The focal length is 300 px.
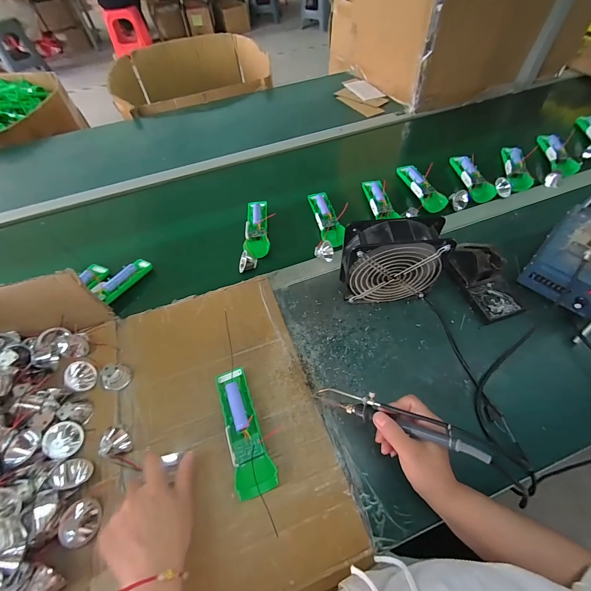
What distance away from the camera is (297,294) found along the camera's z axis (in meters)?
0.532

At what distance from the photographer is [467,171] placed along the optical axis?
2.019 ft

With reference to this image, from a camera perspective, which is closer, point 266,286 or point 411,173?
point 266,286

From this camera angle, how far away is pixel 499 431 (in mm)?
382

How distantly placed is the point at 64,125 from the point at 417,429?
131.5 centimetres

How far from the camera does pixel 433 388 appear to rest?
43.2cm

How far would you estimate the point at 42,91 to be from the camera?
3.142ft

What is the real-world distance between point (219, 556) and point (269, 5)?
2760 mm

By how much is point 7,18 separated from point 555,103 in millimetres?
2788

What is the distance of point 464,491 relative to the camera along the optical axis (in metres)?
0.320

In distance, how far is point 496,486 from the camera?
0.307 meters

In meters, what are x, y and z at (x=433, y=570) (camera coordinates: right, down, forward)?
(0.119, 0.239, 0.258)

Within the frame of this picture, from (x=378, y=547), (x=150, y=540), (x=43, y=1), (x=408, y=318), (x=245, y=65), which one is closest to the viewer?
(x=150, y=540)

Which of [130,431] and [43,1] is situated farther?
[43,1]

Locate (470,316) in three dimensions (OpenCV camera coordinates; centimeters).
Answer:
(28.5, 3.4, 48.3)

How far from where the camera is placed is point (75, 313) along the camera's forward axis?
1.504 ft

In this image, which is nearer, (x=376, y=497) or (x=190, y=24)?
(x=376, y=497)

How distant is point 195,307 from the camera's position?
0.512 m

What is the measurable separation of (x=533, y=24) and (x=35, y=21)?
8.866 ft

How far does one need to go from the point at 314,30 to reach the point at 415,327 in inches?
92.71

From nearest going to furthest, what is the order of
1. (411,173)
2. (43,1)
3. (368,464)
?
(368,464)
(411,173)
(43,1)

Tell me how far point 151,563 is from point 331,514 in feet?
0.624

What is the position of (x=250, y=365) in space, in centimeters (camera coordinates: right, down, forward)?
(-7.0, 10.8, 45.9)
